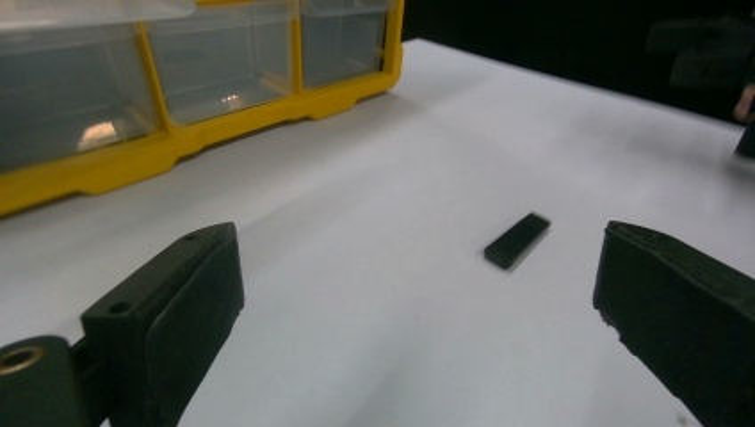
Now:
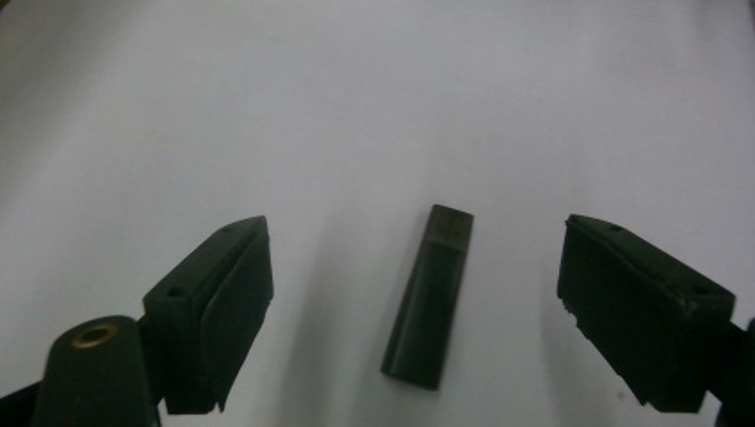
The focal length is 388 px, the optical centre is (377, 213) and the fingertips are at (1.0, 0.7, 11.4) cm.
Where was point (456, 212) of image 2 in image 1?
[539, 219]
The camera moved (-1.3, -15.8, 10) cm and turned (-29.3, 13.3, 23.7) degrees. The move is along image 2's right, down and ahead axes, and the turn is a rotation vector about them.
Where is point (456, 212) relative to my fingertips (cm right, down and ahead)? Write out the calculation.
In image 1: (539, 219)
Lens distortion: small
Corrected for the turn = (539, 219) rotated by (29.3, -13.3, -23.7) degrees = (404, -43)
Parallax in y = -43 - 212 = -255 px
Pixels from centre = -43 - 213 = -256 px
Depth = (focal length * move down - pixels from centre * move ahead) / parallax = (388 * (-15.8) - (-256) * 10) / (-255) = (-6130.4 - (-2560)) / (-255) = -3570.4 / (-255) = 14.0 cm
Right of the camera = (x - centre x) * depth / focal length = (456 - 377) * 14.0 / 388 = 2.9 cm
Down from the camera = (y - centre y) * depth / focal length = (212 - 213) * 14.0 / 388 = 0.0 cm
From the fingertips = (right, down, depth) - fingertips = (2.9, 0.0, 14.0) - (1.0, 0.7, 11.4) = (1.9, -0.7, 2.6) cm
Between the fingers? no
